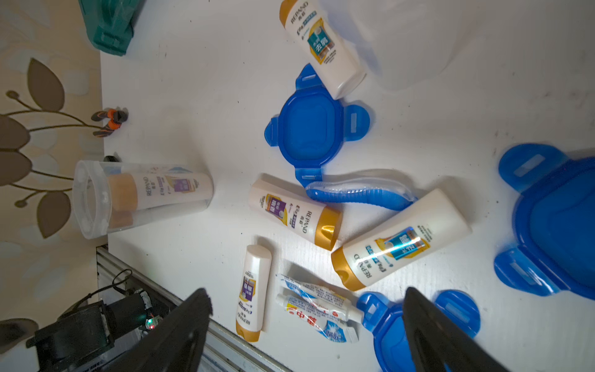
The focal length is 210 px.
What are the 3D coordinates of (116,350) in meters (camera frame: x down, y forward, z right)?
(0.312, 0.413, -0.371)

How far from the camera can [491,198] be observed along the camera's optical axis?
16.7cm

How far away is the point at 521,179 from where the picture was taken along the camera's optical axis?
15.2 centimetres

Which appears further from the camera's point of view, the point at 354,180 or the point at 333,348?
the point at 333,348

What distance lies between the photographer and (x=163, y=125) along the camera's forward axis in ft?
1.270

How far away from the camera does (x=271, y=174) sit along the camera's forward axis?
0.271 meters

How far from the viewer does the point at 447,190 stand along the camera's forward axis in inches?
7.11

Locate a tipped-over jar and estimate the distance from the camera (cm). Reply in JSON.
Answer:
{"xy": [142, 197], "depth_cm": 25.1}

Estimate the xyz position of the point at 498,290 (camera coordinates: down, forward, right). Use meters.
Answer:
(0.082, 0.167, 0.157)

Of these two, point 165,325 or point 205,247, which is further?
point 205,247

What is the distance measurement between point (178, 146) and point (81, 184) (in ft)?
0.468

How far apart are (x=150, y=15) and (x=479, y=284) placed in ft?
2.016

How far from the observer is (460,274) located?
0.179 metres

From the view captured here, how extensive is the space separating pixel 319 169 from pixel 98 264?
2.394 ft

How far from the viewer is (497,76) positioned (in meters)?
0.161

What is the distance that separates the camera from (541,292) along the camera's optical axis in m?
0.152

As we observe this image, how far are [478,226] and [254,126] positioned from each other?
0.843 ft

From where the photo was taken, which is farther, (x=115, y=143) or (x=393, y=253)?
(x=115, y=143)
